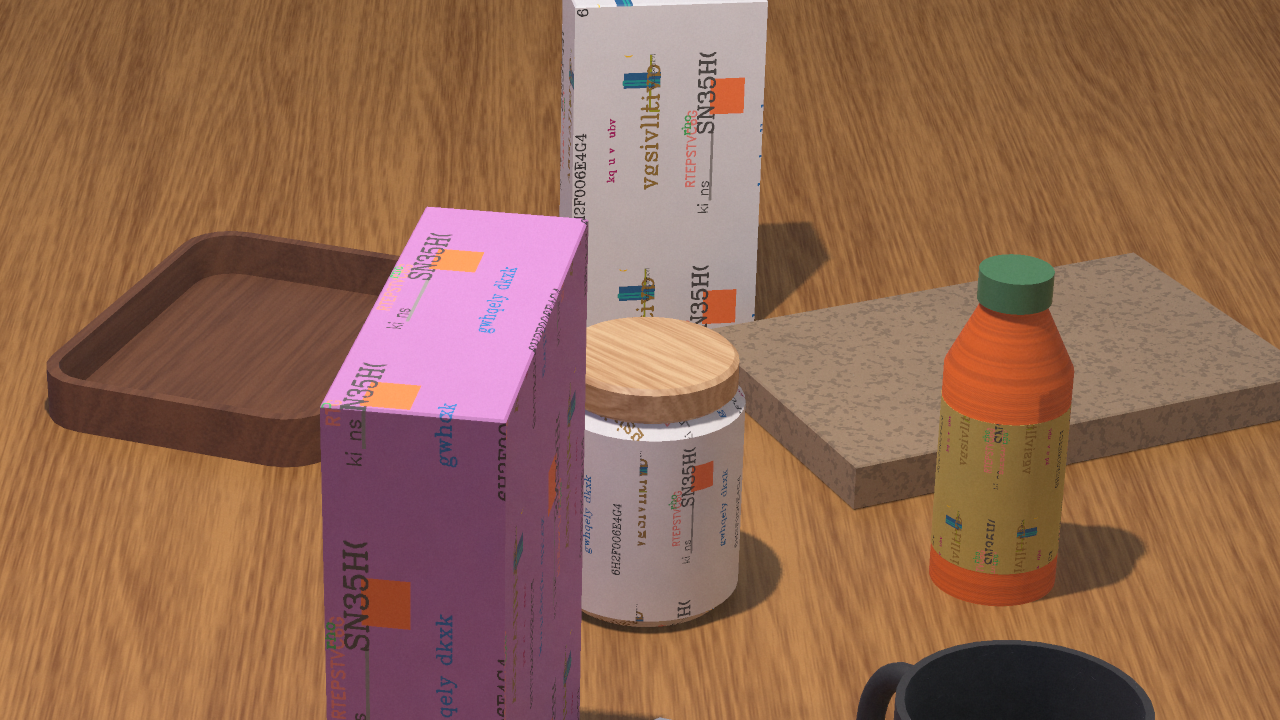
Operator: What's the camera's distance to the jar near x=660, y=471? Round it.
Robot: Maybe 4 feet.
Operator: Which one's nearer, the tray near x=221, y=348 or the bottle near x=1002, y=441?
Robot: Pretty sure it's the bottle.
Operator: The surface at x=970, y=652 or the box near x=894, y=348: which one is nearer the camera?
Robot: The surface at x=970, y=652, I think.
